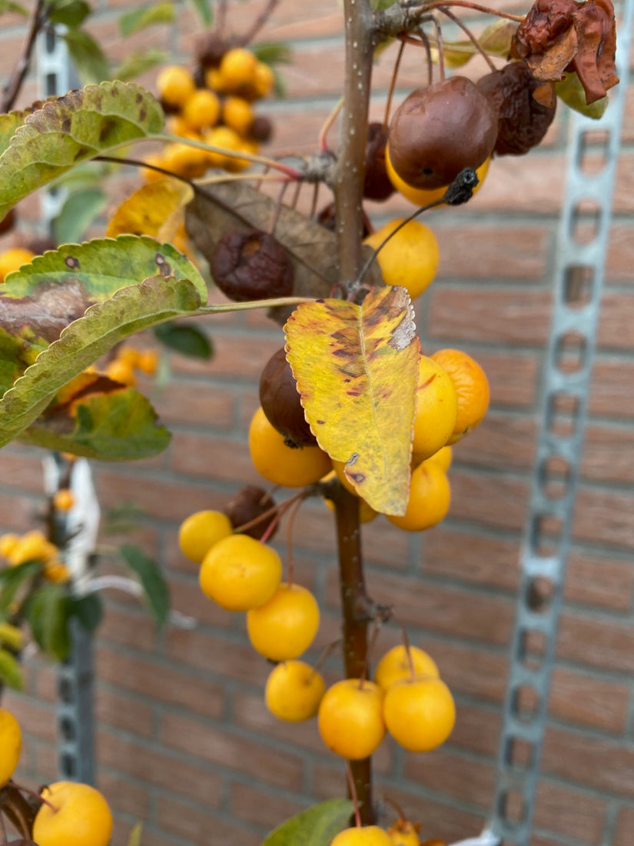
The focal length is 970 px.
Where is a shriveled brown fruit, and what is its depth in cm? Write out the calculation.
Pixel: (441, 133)
Endpoints: (398, 174), (482, 93)
Size in the image = sqrt((482 - 398)^2 + (174 - 93)^2) = 117 px
Actual size: about 2.5 cm
Distance from the camera = focal length * actual size / size in the image = 970 * 2.5 / 117 = 20.7 cm
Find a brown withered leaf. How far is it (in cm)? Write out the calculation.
Pixel: (288, 233)
Endpoints: (194, 197), (381, 284)
Size in the image = sqrt((381 - 194)^2 + (284 - 197)^2) = 206 px
Actual size: about 5.4 cm
Distance from the camera = focal length * actual size / size in the image = 970 * 5.4 / 206 = 25.4 cm
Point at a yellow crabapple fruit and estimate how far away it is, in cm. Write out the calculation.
Pixel: (240, 573)
Endpoints: (200, 576), (280, 568)
Size in the image = sqrt((280 - 200)^2 + (576 - 568)^2) = 80 px
Actual size: about 2.0 cm
Distance from the camera = focal length * actual size / size in the image = 970 * 2.0 / 80 = 24.2 cm
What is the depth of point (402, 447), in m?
0.175
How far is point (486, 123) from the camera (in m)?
0.205
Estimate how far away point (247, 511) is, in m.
0.266
